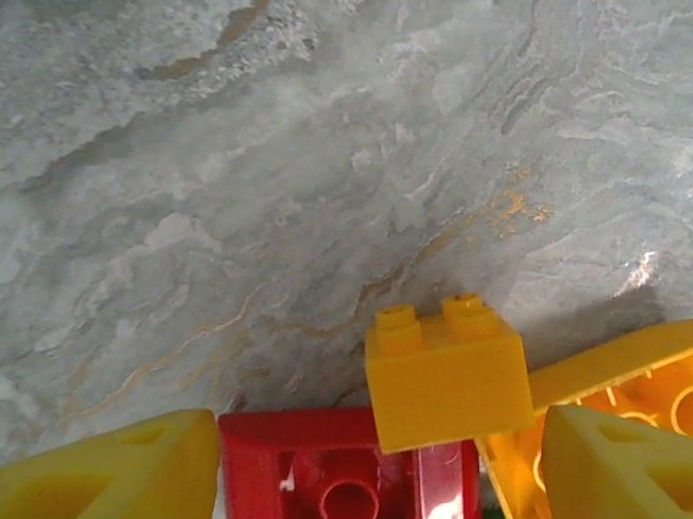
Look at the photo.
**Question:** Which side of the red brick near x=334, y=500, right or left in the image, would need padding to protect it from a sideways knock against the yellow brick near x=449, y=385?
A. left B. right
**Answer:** B

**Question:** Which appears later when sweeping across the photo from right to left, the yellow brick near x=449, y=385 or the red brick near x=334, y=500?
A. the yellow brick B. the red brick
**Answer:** B

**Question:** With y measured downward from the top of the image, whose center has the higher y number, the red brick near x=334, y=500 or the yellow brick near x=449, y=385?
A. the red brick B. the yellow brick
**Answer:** A

